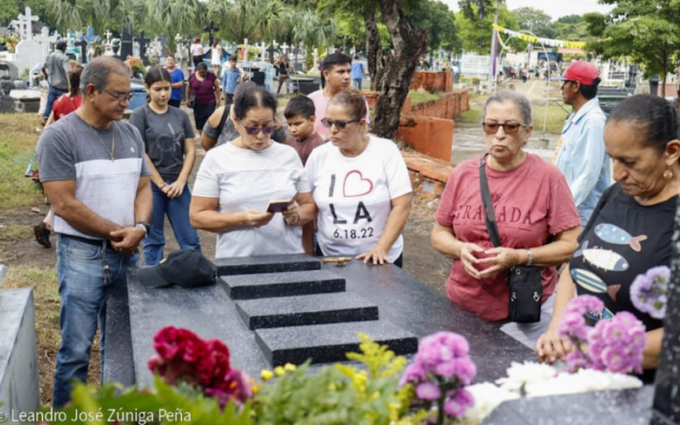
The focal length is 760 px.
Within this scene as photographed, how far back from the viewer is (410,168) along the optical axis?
8909mm

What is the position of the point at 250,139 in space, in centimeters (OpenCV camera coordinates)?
(-41, -33, 347)

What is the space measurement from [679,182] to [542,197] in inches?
30.2

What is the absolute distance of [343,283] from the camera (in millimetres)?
2914

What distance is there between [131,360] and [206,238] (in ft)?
16.2

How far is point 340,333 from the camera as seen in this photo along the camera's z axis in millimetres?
2312

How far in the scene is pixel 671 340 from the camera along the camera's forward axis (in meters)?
1.30

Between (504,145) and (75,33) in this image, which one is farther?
(75,33)

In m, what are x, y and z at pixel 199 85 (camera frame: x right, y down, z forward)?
(-2.32, -2.10, 12.62)

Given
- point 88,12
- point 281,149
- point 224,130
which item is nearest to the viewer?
point 281,149

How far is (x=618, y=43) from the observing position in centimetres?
1945

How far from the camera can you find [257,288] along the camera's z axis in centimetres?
286

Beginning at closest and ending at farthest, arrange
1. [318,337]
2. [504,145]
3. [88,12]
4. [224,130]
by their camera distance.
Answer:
[318,337] < [504,145] < [224,130] < [88,12]

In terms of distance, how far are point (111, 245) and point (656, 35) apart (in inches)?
695

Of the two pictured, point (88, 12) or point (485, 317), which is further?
point (88, 12)

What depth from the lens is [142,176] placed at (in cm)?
363

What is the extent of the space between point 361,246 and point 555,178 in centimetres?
113

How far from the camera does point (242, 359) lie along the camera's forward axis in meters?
2.23

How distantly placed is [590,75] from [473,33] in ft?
232

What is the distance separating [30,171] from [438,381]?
8.04 metres

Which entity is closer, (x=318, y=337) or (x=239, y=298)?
(x=318, y=337)

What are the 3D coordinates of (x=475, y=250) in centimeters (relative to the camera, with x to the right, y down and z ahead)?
(50, 14, 279)

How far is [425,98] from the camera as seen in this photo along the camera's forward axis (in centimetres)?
2008
